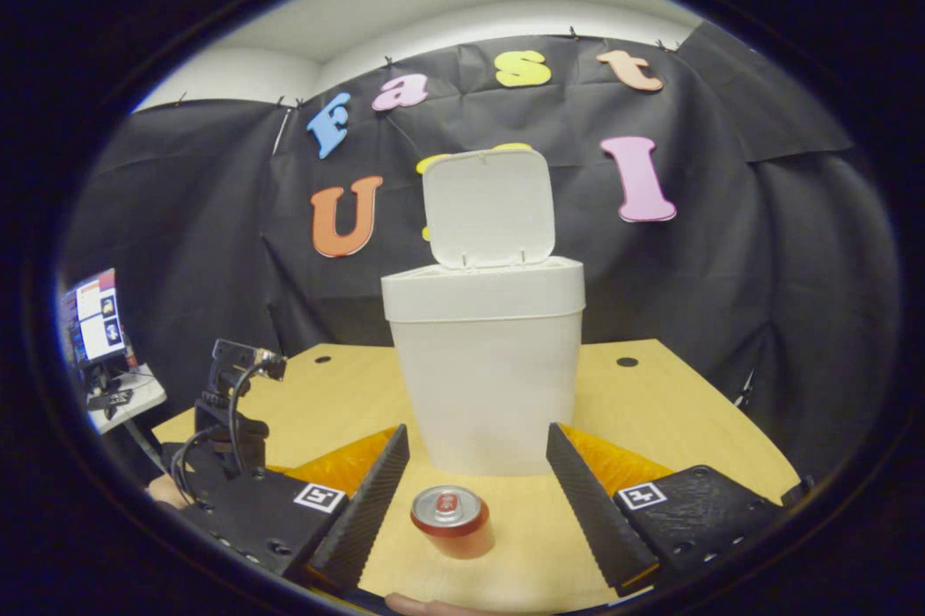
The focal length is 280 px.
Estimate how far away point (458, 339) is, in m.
0.25
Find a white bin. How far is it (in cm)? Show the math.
Position in the image: (486, 306)
Endpoints: (389, 321), (583, 306)
Apparent span = √((583 - 389)² + (321 - 306)²) = 195 px
True span ≈ 17.8 cm
Depth = focal length · true span / apparent span = 280 · 17.8 / 195 = 25.6 cm
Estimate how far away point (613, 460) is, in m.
0.09
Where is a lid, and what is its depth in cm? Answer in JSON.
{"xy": [489, 203], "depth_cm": 39.5}
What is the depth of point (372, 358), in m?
0.77
